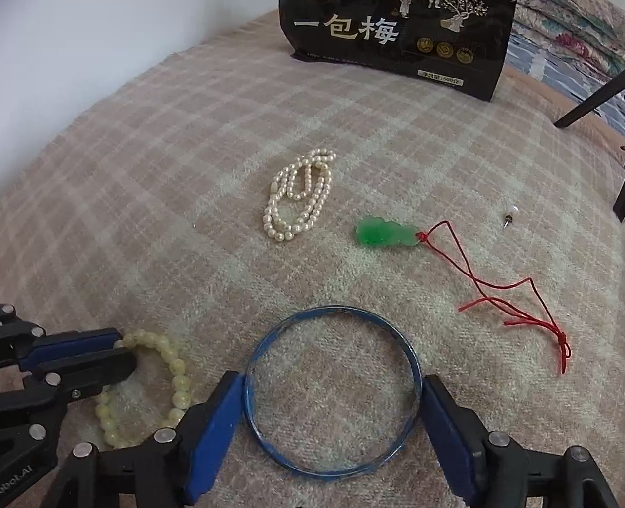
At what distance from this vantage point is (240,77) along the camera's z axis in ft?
0.899

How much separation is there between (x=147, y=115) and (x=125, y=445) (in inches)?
11.18

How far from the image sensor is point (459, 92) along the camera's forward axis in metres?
0.247

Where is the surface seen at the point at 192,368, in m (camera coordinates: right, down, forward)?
(-0.052, 0.048, 0.117)

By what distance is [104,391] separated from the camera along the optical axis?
0.113 m

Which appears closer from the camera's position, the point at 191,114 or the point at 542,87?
the point at 191,114

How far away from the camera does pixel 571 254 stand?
13.6 cm

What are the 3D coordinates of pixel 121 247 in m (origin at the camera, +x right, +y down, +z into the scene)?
(-0.116, -0.008, 0.159)

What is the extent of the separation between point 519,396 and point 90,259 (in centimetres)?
24.6

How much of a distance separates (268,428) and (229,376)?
0.025 m

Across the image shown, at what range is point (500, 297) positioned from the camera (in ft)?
0.404

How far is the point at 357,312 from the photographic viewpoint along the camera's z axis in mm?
124

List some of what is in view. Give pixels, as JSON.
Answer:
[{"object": "blue bangle", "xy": [333, 310]}]

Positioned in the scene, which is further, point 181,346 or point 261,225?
point 261,225

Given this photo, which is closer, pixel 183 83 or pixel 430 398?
pixel 430 398

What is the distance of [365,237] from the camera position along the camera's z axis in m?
0.146

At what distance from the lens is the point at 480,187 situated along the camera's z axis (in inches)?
6.52

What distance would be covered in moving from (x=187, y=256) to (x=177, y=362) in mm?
55
